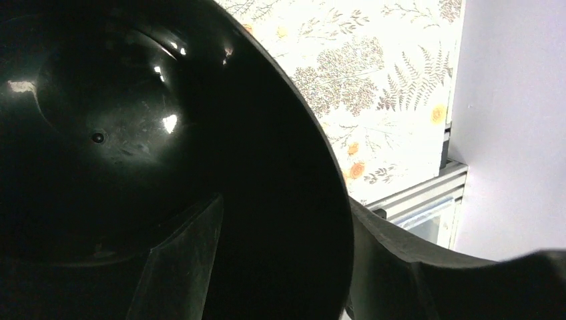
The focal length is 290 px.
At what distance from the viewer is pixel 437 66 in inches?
17.64

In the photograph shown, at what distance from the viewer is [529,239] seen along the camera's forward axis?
49.8 centimetres

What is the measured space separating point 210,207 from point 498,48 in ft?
1.772

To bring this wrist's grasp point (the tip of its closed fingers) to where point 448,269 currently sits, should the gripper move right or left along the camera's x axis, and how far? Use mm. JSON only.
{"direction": "right", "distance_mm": 32}

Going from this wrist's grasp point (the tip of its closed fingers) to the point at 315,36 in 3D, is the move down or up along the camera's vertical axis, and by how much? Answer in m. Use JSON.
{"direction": "up", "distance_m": 0.171}

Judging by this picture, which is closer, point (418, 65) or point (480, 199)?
point (418, 65)

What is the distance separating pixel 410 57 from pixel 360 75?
91 mm

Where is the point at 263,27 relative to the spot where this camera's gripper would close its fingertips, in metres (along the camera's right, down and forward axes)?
(-0.021, -0.168, 0.164)

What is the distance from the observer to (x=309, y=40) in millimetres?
342

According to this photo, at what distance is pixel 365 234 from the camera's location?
10.2cm

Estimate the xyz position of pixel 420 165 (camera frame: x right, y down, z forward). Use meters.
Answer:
(0.243, 0.003, 0.513)

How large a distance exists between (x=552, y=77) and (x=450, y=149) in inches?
8.12

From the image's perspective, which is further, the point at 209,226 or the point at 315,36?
the point at 315,36

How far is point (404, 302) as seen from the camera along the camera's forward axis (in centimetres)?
6.9

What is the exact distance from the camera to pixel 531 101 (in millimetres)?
437

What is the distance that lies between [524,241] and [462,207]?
0.390ft

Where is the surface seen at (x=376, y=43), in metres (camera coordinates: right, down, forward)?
(0.124, -0.162, 0.384)

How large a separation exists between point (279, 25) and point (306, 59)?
52mm

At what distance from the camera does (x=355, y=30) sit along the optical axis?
1.193ft

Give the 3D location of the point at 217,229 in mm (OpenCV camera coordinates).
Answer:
(-33, 32, 140)

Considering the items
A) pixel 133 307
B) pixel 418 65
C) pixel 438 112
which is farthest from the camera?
pixel 438 112

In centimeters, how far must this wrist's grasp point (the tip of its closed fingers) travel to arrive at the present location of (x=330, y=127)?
26.8

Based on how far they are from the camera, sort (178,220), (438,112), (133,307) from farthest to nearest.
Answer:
1. (438,112)
2. (178,220)
3. (133,307)

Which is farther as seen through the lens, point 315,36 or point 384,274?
point 315,36

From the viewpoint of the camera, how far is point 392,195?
51.1 centimetres

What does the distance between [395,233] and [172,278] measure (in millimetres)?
71

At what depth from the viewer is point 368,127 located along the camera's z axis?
43.0 cm
